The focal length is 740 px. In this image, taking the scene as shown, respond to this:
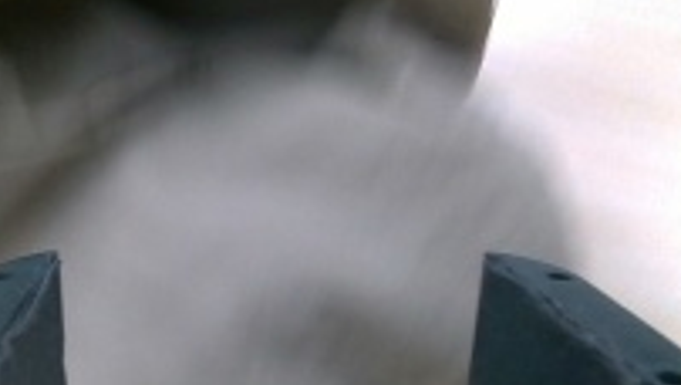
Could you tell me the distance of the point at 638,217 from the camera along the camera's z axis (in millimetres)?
248

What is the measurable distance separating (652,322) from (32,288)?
0.603 feet

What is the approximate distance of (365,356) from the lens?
0.170 m

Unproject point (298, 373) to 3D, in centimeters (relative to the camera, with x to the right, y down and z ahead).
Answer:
(-1.0, 4.1, 16.7)

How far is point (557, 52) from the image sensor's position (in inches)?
12.23

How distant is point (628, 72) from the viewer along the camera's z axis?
30.0cm

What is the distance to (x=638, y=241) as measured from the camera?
0.240m

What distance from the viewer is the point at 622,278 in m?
0.230

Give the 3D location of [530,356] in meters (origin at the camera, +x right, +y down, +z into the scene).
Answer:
(0.022, 0.020, 0.092)

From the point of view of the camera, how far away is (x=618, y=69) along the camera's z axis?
302 millimetres

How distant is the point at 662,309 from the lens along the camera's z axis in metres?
0.222

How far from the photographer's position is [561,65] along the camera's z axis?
305 millimetres

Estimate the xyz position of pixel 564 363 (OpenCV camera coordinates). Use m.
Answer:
(0.024, 0.019, 0.086)
